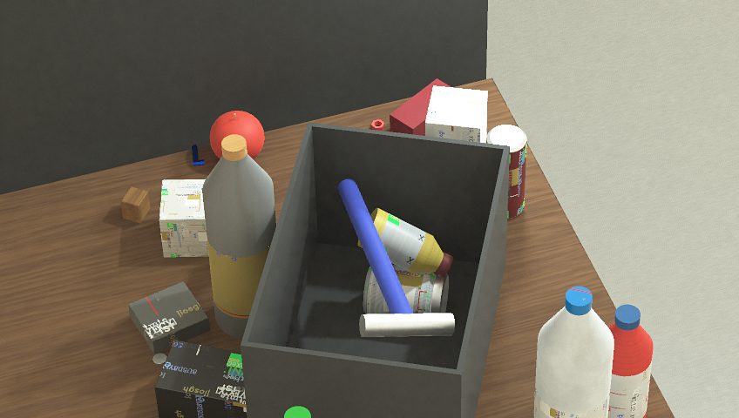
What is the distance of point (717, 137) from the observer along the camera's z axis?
4.276m

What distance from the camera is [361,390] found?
2.654m

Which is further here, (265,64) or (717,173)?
(717,173)

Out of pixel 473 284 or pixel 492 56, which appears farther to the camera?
pixel 492 56

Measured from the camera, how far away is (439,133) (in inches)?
115.45

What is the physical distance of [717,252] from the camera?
4.071 meters

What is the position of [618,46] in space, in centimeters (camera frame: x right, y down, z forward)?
(48.9, -31.9, 445.8)

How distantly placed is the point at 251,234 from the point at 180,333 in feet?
0.657

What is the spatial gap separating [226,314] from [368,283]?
0.187 m

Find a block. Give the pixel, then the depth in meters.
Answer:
(135, 205), 3.057 meters

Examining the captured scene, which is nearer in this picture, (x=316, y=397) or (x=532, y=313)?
(x=316, y=397)

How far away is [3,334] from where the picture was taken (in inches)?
116.01

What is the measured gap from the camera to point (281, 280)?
281.2cm

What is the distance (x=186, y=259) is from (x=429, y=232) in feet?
1.074

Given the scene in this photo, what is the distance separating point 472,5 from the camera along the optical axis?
3.231 m

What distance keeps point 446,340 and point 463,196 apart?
188 millimetres

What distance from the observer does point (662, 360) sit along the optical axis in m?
3.897

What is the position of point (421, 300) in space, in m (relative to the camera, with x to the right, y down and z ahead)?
(0.066, 0.117, 2.890)
